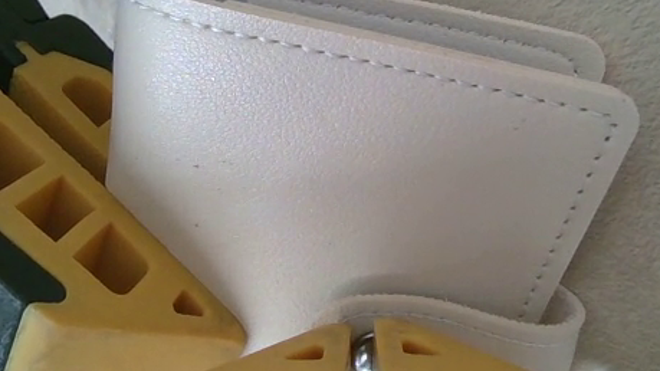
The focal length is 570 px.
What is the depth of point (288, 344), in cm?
8.3
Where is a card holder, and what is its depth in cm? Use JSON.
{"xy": [347, 154], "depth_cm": 8.0}
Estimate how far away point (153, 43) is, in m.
0.078
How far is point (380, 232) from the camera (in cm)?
8.4
